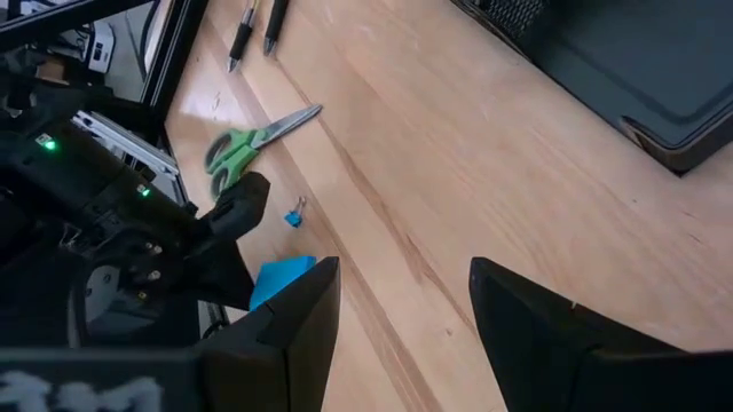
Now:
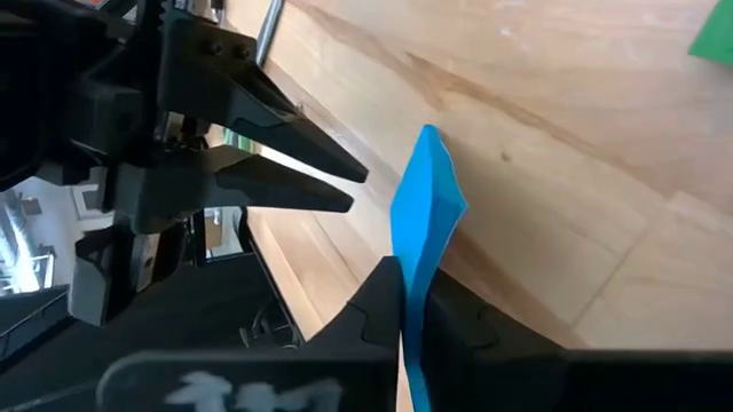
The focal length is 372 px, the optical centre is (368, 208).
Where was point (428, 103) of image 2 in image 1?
[411, 273]
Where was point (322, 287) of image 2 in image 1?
hidden
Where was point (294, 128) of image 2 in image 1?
moved
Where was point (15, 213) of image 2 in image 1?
out of view
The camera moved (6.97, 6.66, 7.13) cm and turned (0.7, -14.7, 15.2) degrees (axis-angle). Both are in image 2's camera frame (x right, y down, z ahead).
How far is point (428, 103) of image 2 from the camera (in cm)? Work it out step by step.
In image 1: (411, 273)
Lens distortion: small
With the camera's turn undone = (411, 273) rotated by (-0.7, 14.7, -15.2) degrees = (530, 255)
Disparity in y = 255 - 103 = 152 px
Pixels from centre = 255 - 208 = 47 px
Depth = (focal length · move down - pixels from centre · move ahead) / disparity = (372 · 6.66 - 47 · 7.13) / 152 = (2477.52 - 335.11) / 152 = 2142.41 / 152 = 14.1 cm
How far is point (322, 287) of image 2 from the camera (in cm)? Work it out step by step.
In image 1: hidden, so can't triangulate
Estimated depth ≈ 25.0 cm
